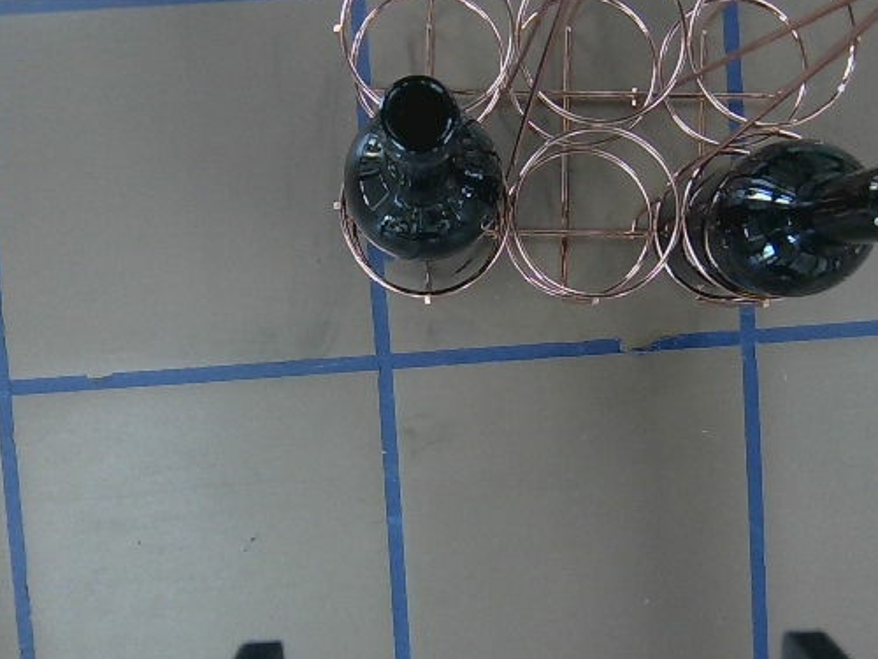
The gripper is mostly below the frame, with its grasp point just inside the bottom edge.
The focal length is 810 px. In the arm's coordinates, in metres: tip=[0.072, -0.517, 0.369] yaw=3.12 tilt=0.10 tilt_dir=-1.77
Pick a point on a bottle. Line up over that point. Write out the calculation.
Bottle: at (422, 183)
Where the gripper would land: (479, 445)
Error right in the image ≈ -0.026 m
Error up in the image ≈ 0.127 m
Image right, in the arm's axes = (cos(yaw), sin(yaw)) = (cos(3.12), sin(3.12)) = (-1.000, 0.022)
Image up, in the arm's axes = (-sin(yaw), cos(yaw)) = (-0.022, -1.000)
Move = error right × image right + error up × image up = -0.026 × (-1.000, 0.022) + 0.127 × (-0.022, -1.000) = (0.023, -0.128) m
Goal = tip + move = (0.072, -0.517) + (0.023, -0.128) = (0.095, -0.645) m
Distance to move = √(0.023² + (-0.128)²) = 0.130 m
Lined up already (within 0.02 m)? 0.130 ≥ 0.02, so no
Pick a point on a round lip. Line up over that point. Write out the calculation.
Round lip: at (425, 92)
Where the gripper would land: (479, 445)
Error right in the image ≈ -0.022 m
Error up in the image ≈ 0.146 m
Image right, in the arm's axes = (cos(yaw), sin(yaw)) = (cos(3.12), sin(3.12)) = (-1.000, 0.022)
Image up, in the arm's axes = (-sin(yaw), cos(yaw)) = (-0.022, -1.000)
Move = error right × image right + error up × image up = -0.022 × (-1.000, 0.022) + 0.146 × (-0.022, -1.000) = (0.019, -0.146) m
Goal = tip + move = (0.072, -0.517) + (0.019, -0.146) = (0.091, -0.663) m
Distance to move = √(0.019² + (-0.146)²) = 0.147 m
Lined up already (within 0.02 m)? 0.147 ≥ 0.02, so no
